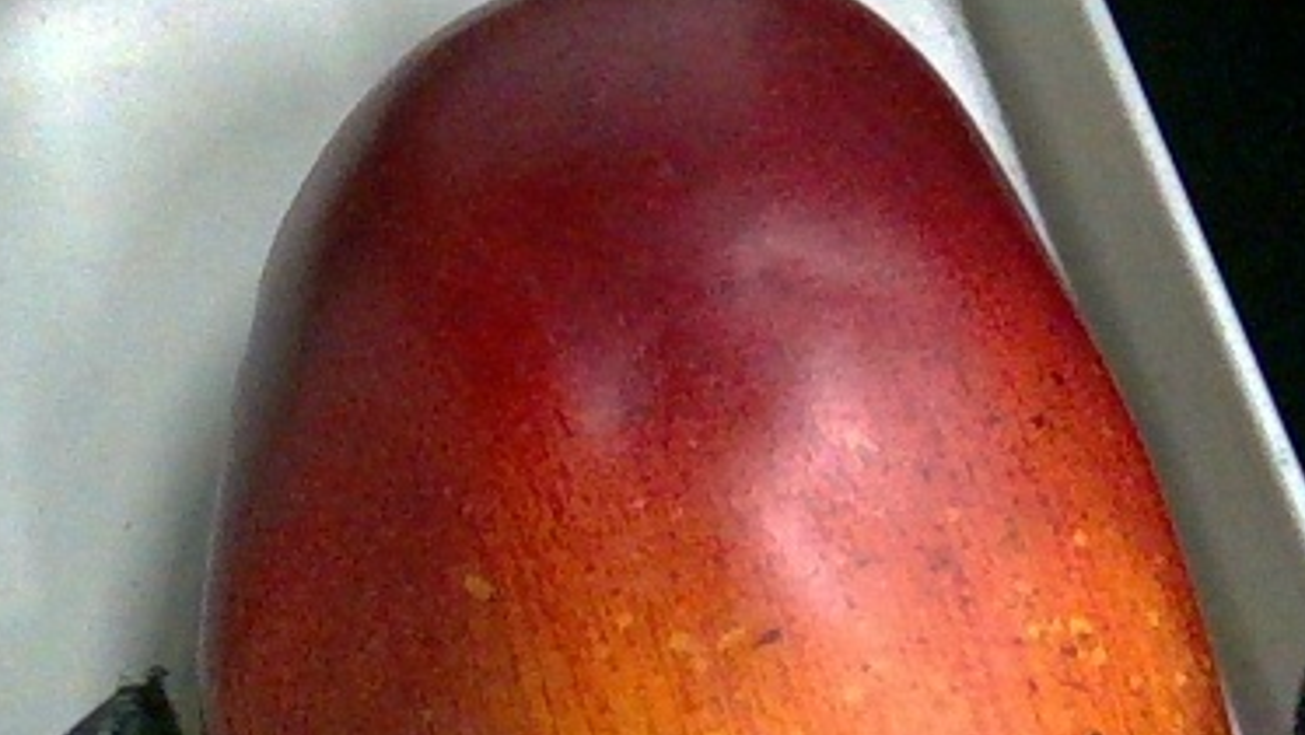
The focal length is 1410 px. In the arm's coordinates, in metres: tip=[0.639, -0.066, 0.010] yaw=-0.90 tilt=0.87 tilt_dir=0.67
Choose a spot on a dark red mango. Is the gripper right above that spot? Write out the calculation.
Dark red mango: pixel (746, 670)
Where the gripper would land: (726, 692)
Error right in the image ≈ -0.001 m
Error up in the image ≈ -0.003 m
Image right, in the arm's axes = (cos(yaw), sin(yaw)) = (cos(-0.90), sin(-0.90)) = (0.622, -0.783)
Image up, in the arm's axes = (-sin(yaw), cos(yaw)) = (0.783, 0.622)
Move = error right × image right + error up × image up = -0.001 × (0.622, -0.783) + (-0.003) × (0.783, 0.622) = (-0.003, -0.001) m
New position = tip + move = (0.639, -0.066) + (-0.003, -0.001) = (0.636, -0.067) m
Distance to move = √((-0.003)² + (-0.001)²) = 0.003 m
Lined up (within 0.02 m)? 0.003 < 0.02, so yes
